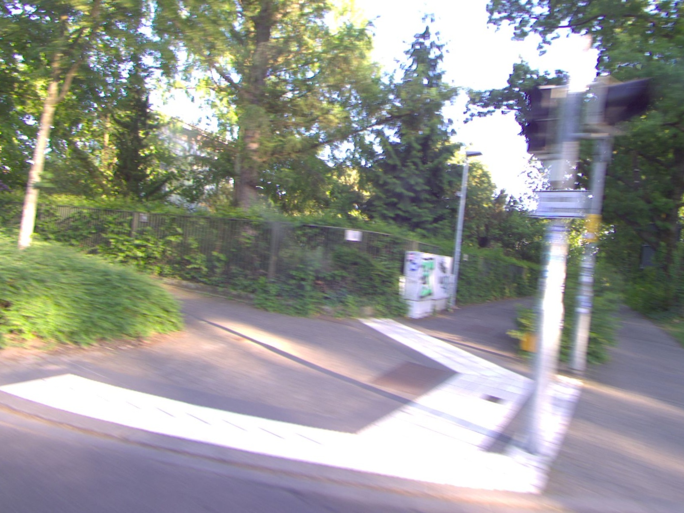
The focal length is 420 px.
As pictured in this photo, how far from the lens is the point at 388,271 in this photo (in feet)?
30.5

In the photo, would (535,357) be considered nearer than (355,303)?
Yes

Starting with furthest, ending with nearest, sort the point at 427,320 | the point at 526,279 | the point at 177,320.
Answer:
the point at 526,279, the point at 427,320, the point at 177,320

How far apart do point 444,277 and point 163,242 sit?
7.26 metres

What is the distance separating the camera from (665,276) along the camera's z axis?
61.5 ft

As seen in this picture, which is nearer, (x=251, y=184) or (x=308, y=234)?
(x=308, y=234)

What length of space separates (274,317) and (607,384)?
18.7ft

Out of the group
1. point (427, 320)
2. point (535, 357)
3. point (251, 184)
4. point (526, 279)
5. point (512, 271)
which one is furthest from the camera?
point (526, 279)

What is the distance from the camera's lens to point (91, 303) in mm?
5579

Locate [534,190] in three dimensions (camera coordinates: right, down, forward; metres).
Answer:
(1.67, -0.55, 3.58)

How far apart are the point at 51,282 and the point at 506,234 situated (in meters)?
43.8

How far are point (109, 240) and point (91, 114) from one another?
5575mm

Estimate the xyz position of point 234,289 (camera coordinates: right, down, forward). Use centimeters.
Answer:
(-241, 72, 966)

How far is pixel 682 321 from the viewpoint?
12807 mm

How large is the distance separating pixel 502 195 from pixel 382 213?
93.3ft

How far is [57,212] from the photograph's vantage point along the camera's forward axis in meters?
14.1

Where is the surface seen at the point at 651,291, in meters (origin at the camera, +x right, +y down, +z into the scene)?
(15.42, 1.69, 20.10)

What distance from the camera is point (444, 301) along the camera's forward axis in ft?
36.7

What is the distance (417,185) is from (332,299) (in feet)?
26.6

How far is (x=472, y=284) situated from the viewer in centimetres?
1483

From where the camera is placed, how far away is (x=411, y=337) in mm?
7672

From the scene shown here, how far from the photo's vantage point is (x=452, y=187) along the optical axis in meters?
17.3

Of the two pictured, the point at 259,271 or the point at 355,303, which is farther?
the point at 259,271
